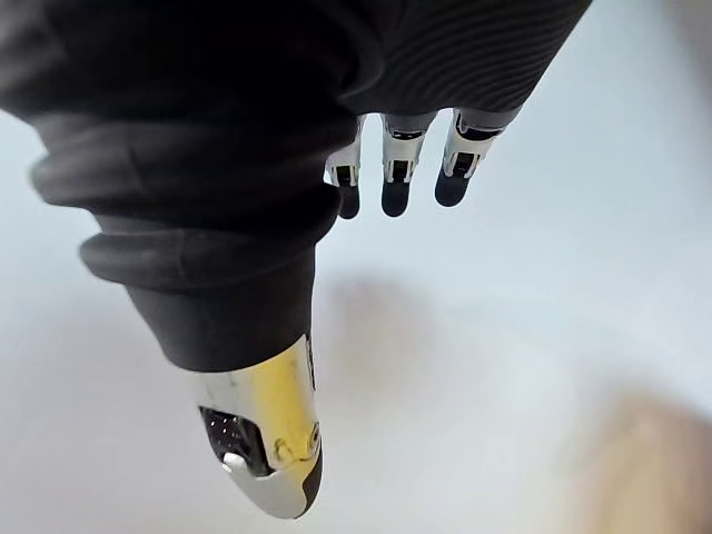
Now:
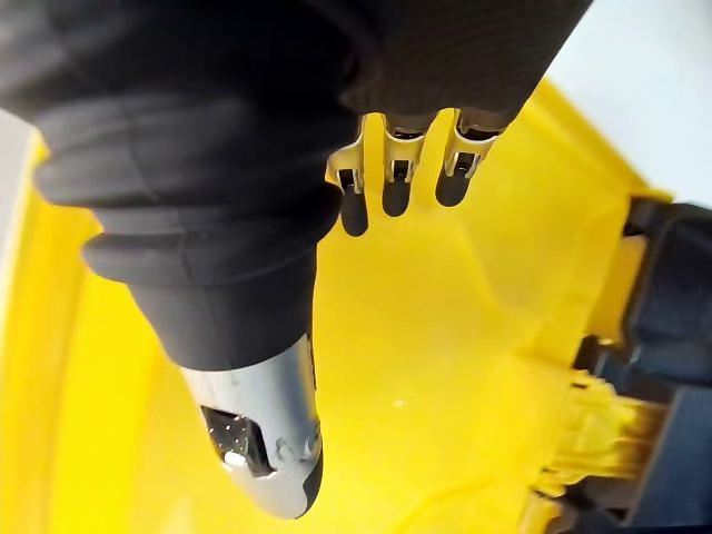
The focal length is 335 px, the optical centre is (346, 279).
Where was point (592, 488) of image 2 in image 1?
out of view
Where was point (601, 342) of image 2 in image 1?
out of view
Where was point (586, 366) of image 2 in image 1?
out of view
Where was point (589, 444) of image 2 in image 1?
out of view
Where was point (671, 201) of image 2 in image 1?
out of view
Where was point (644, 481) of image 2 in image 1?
out of view
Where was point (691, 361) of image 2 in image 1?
out of view
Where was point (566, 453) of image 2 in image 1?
out of view
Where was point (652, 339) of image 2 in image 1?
out of view
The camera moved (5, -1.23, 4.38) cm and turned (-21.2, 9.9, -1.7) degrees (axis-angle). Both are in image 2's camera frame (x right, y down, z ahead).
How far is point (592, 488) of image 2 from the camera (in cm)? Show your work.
Match in image 1: out of view, so can't triangulate
Estimated depth ≈ 25.6 cm
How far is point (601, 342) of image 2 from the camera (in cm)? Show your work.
Match in image 1: out of view, so can't triangulate
Estimated depth ≈ 25.8 cm
